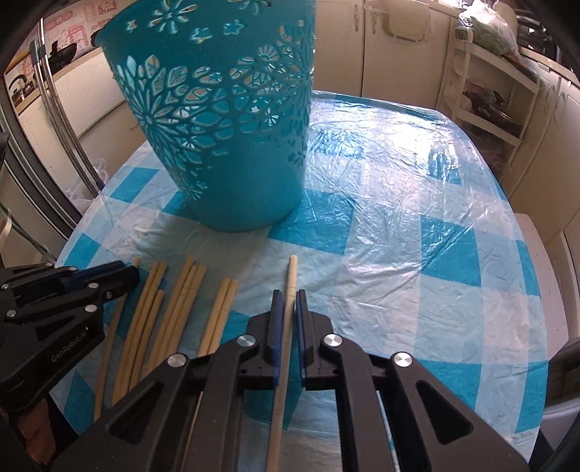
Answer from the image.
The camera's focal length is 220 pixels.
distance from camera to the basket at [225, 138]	4 inches.
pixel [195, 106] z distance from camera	3 inches.
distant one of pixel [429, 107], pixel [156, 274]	Pixel [429, 107].
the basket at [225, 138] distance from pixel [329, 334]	4 inches.
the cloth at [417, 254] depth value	5 inches.
